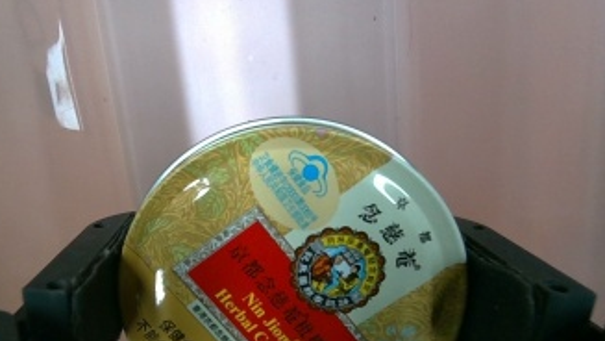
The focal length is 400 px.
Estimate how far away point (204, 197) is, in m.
0.067
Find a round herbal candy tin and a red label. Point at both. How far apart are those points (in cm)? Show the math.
Round herbal candy tin: pixel (293, 280), depth: about 6.9 cm
Red label: pixel (302, 338), depth: about 7.2 cm
Offset in the image plane: about 1.1 cm
Depth offset = 7.2 - 6.9 = 0.3 cm
Distance = sqrt(offset in the image plane^2 + depth offset^2) = sqrt(1.1^2 + 0.3^2) = 1.1 cm
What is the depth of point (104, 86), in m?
0.201
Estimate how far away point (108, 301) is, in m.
0.073
